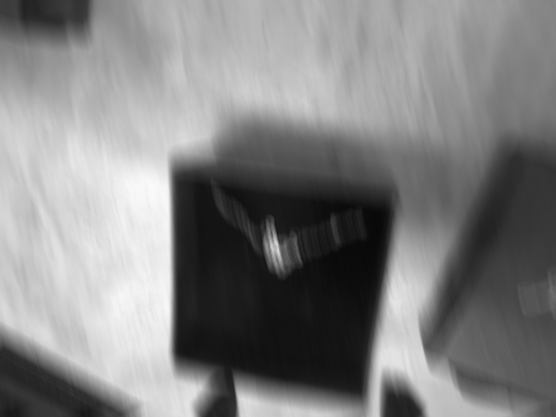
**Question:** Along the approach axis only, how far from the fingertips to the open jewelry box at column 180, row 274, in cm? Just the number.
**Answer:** 5.8

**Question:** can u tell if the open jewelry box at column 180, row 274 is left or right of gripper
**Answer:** left

